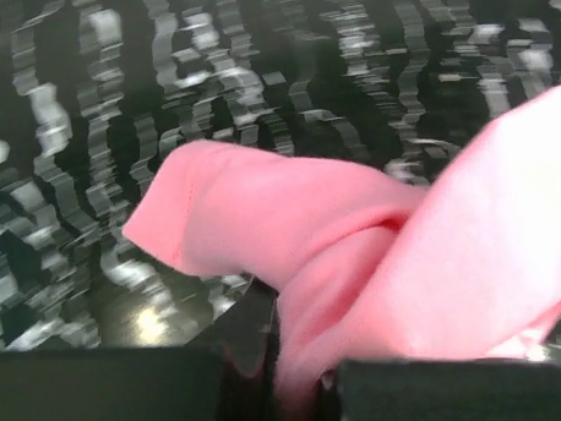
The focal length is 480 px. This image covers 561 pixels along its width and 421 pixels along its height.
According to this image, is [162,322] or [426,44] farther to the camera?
[426,44]

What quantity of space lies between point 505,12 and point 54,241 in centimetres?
40.1

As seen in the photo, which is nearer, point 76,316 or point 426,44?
point 76,316

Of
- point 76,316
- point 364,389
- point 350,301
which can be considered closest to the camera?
point 364,389

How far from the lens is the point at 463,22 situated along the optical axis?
0.389 meters

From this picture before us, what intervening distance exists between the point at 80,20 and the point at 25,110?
81 millimetres

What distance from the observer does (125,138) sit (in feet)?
1.175

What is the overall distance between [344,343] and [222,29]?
33.9cm

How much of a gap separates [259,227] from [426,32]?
318mm

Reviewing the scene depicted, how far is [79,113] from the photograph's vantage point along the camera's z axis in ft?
1.176

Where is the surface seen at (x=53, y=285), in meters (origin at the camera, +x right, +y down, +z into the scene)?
(-0.159, 0.053, 0.341)

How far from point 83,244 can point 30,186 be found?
0.057 m

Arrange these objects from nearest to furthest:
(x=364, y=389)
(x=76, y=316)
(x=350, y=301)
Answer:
(x=364, y=389) < (x=350, y=301) < (x=76, y=316)

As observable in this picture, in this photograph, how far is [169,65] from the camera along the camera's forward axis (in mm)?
368

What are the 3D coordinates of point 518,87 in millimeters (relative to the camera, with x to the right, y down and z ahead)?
(197, -102, 384)

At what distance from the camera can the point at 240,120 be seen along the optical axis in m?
0.366

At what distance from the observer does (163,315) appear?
343 mm

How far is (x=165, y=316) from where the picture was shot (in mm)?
343

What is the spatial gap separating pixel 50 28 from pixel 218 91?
13.4 cm

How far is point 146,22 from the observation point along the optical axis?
0.371 m

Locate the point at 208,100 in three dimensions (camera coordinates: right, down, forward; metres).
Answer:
(-0.054, -0.083, 0.366)

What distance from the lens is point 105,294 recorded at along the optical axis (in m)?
0.343

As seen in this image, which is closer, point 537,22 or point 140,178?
point 140,178
